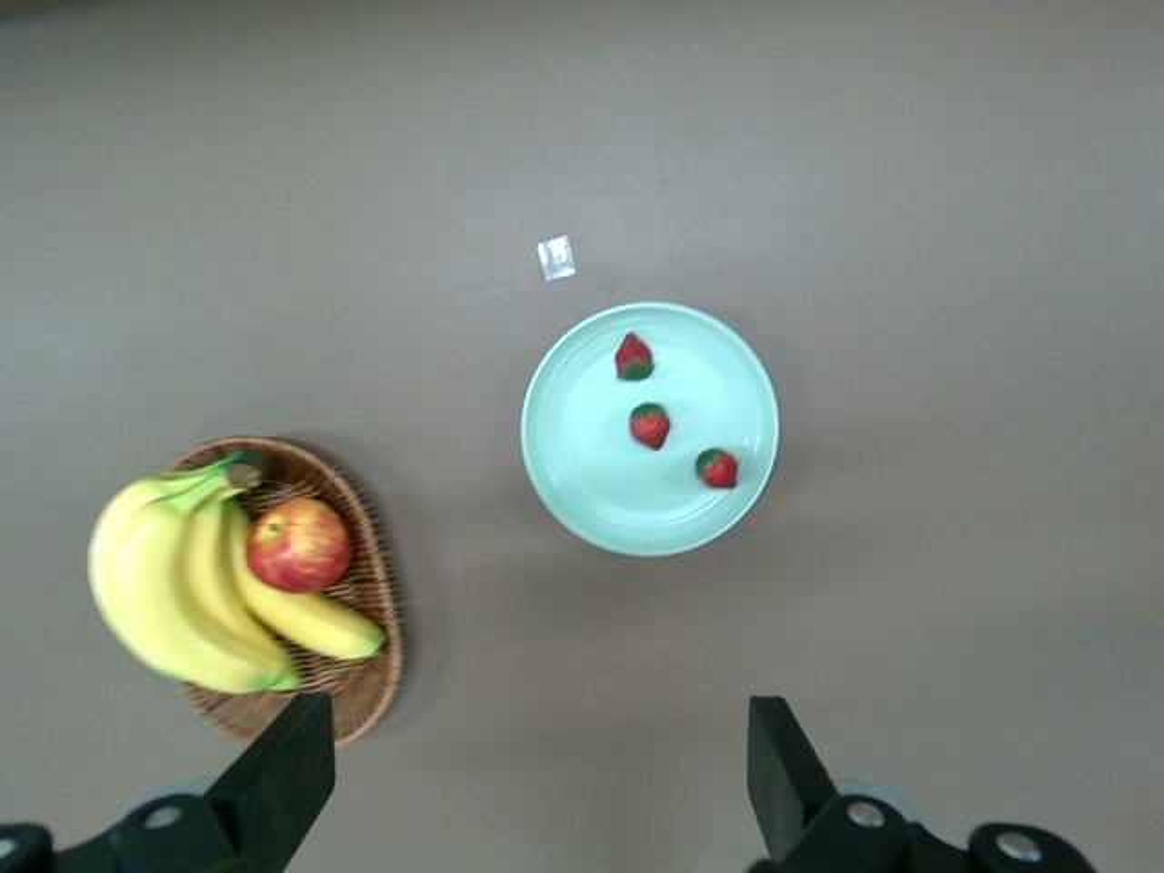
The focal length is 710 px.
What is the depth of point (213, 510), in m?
0.539
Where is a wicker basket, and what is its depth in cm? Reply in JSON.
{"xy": [361, 686], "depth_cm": 60.9}
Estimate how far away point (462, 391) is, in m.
0.577
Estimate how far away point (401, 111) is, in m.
0.545
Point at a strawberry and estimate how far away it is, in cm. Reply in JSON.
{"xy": [632, 359], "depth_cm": 54.1}
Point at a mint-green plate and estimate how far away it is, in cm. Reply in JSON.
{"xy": [628, 499], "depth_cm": 57.6}
